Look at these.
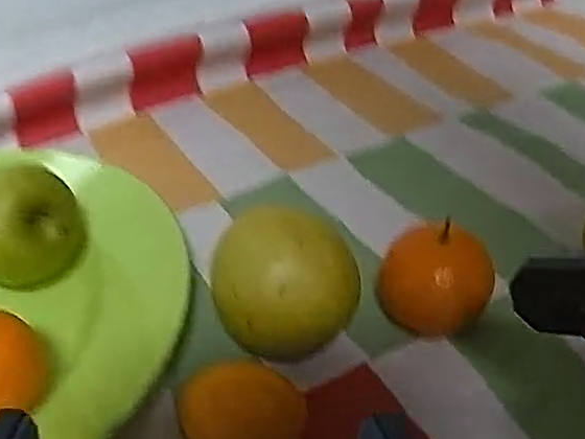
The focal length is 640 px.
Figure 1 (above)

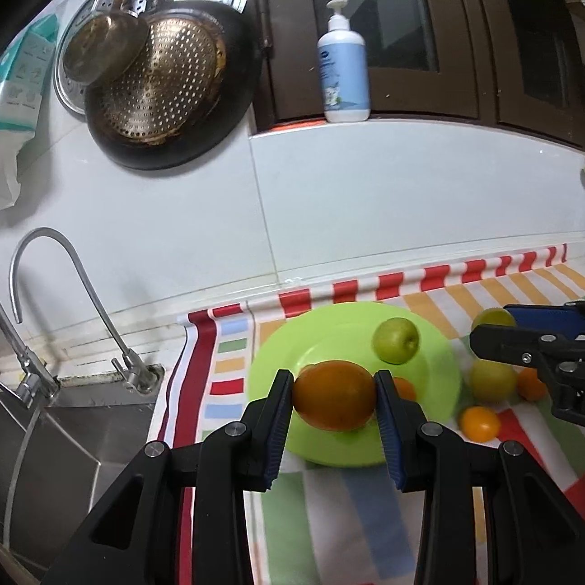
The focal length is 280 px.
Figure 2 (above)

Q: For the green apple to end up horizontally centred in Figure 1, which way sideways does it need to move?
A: Right
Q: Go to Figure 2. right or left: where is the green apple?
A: Right
